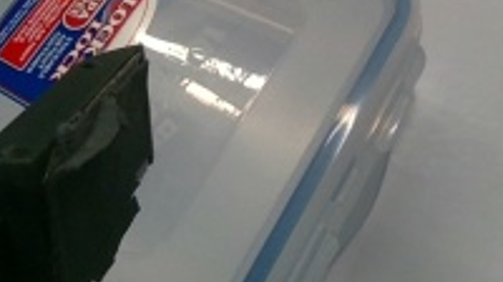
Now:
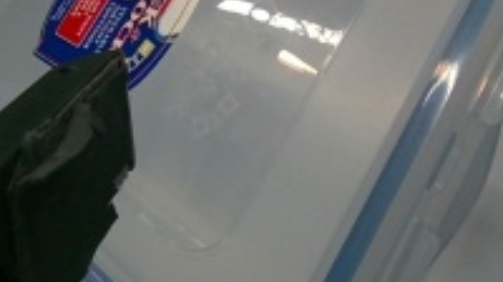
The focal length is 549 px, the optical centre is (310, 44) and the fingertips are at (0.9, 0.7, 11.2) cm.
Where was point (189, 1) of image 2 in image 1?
[133, 37]
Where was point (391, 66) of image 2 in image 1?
[304, 106]
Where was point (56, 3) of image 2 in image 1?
out of view
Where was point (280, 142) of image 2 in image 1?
[209, 166]
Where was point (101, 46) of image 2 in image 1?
[46, 71]
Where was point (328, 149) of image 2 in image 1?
[250, 173]
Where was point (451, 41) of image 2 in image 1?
[353, 87]
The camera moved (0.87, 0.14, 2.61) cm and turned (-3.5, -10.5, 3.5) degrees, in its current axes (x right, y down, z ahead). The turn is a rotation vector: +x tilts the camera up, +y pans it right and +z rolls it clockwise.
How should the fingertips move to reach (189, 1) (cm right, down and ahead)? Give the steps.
In image 1: (133, 37)
Lens distortion: small
With the camera's turn undone = (133, 37) rotated by (3.5, 10.5, -3.5) degrees = (238, 12)
Parallax in x = 238 - 189 = 49 px
Pixels from centre = 238 - 310 = -72 px
Depth = (focal length * move right - pixels from centre * move ahead) / parallax = (549 * 0.87 - (-72) * 2.61) / 49 = (477.63 - (-187.92)) / 49 = 665.55 / 49 = 13.6 cm
Right of the camera = (x - centre x) * depth / focal length = (189 - 310) * 13.6 / 549 = -3.0 cm
Down from the camera = (y - centre y) * depth / focal length = (1 - 44) * 13.6 / 549 = -1.1 cm
Offset = (right, down, depth) - fingertips = (-3.0, -1.1, 13.6) - (0.9, 0.7, 11.2) = (-3.9, -1.8, 2.4) cm
Is that point where the fingertips would close? no
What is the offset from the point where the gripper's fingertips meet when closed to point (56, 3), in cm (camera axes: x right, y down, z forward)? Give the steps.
In image 1: out of view, so can't triangulate
Depth ≈ 16.4 cm
Right of the camera = (x - centre x) * depth / focal length = (56 - 310) * 16.4 / 549 = -7.6 cm
Down from the camera = (y - centre y) * depth / focal length = (3 - 44) * 16.4 / 549 = -1.2 cm
Offset = (right, down, depth) - fingertips = (-7.6, -1.2, 16.4) - (0.9, 0.7, 11.2) = (-8.5, -1.9, 5.2) cm
Is that point where the fingertips would close? no
